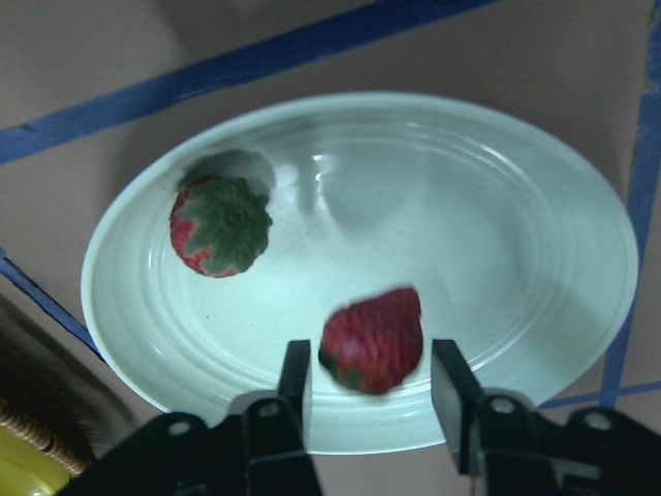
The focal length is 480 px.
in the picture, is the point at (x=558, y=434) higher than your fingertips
No.
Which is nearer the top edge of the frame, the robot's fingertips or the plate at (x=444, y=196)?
The plate at (x=444, y=196).
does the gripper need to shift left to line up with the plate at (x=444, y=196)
No.
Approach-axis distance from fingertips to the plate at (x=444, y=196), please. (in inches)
0.6 in.
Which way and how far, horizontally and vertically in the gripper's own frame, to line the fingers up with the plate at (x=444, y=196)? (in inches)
Right 0.9 in, up 2.1 in.
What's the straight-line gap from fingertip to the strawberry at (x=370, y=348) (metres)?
0.016 m.
